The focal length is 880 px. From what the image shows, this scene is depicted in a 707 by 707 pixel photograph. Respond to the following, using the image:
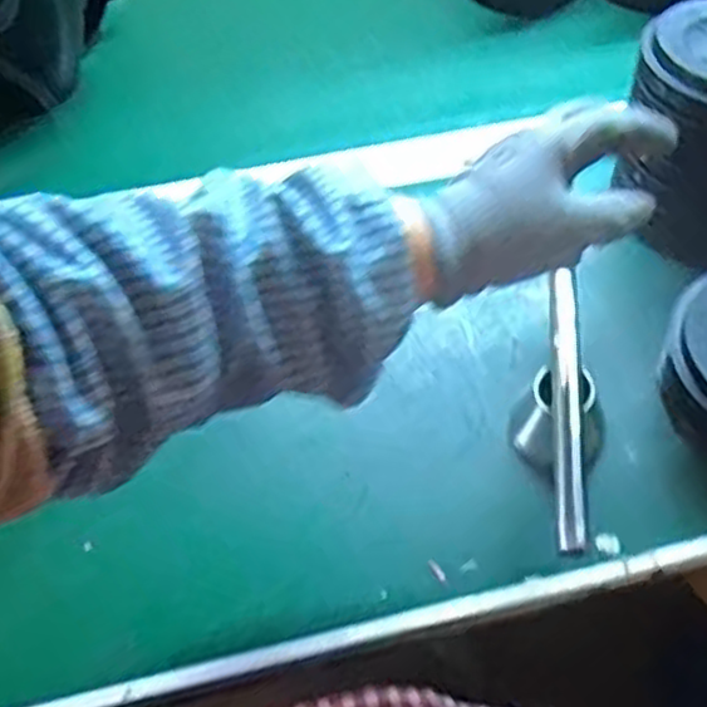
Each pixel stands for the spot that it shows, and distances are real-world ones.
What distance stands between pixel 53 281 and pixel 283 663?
28.9cm

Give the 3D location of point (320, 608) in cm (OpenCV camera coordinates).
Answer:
(-1.7, 14.8, 55.3)

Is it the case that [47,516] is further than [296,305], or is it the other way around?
[47,516]

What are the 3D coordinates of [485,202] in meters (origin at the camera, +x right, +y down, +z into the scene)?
(0.064, -0.073, 0.416)

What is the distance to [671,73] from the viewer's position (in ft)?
1.86

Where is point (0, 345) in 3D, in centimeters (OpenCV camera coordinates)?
(-12.4, -0.5, 33.1)

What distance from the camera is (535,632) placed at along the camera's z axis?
42.22 inches

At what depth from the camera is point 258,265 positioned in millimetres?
386

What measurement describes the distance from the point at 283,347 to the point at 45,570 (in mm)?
274

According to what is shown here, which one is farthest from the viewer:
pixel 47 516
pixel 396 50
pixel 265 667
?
pixel 396 50

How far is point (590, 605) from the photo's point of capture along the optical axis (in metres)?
1.06

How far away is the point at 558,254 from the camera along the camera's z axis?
1.404 feet

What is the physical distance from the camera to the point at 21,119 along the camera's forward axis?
0.86 metres

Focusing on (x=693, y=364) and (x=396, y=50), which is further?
(x=396, y=50)

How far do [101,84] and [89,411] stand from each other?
590 mm

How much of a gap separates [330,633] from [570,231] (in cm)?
27.5

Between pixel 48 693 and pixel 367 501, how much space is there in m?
0.20

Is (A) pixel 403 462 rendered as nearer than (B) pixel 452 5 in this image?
Yes

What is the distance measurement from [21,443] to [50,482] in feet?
0.11

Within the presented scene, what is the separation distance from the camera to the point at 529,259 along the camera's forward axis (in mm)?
428

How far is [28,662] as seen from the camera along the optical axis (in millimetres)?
555

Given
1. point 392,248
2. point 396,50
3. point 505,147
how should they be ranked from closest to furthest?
point 392,248 < point 505,147 < point 396,50

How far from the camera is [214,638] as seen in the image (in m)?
0.55
